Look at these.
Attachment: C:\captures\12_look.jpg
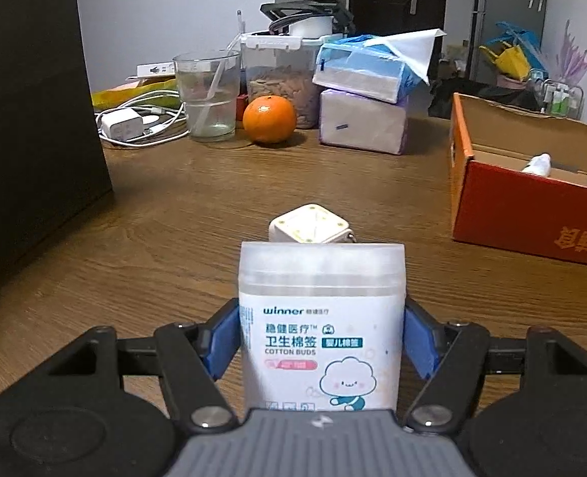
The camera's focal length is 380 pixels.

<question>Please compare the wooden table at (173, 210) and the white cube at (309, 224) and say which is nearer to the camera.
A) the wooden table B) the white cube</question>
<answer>B) the white cube</answer>
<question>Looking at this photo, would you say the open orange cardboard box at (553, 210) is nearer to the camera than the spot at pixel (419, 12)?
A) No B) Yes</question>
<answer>B) Yes</answer>
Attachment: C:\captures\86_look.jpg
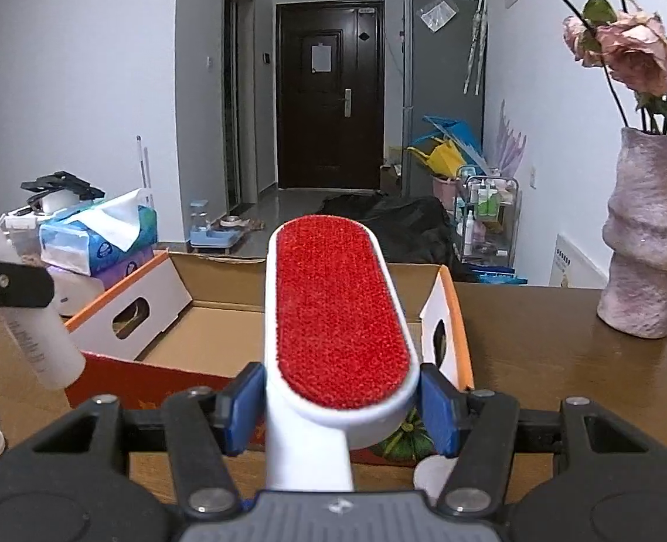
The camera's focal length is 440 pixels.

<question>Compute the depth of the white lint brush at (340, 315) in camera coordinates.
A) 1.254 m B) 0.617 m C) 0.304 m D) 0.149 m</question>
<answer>D) 0.149 m</answer>
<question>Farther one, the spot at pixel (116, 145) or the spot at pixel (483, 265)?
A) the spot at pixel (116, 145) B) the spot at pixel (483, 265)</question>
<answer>A) the spot at pixel (116, 145)</answer>
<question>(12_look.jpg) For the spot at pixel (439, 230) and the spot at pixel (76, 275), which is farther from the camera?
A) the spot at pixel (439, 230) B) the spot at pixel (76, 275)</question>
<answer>A) the spot at pixel (439, 230)</answer>
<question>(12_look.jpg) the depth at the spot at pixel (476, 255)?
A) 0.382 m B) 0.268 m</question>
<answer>B) 0.268 m</answer>
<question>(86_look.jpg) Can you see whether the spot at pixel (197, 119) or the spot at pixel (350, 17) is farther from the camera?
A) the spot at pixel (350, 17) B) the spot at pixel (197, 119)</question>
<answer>A) the spot at pixel (350, 17)</answer>
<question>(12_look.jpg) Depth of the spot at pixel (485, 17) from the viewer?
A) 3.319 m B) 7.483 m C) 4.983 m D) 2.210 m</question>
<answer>D) 2.210 m</answer>
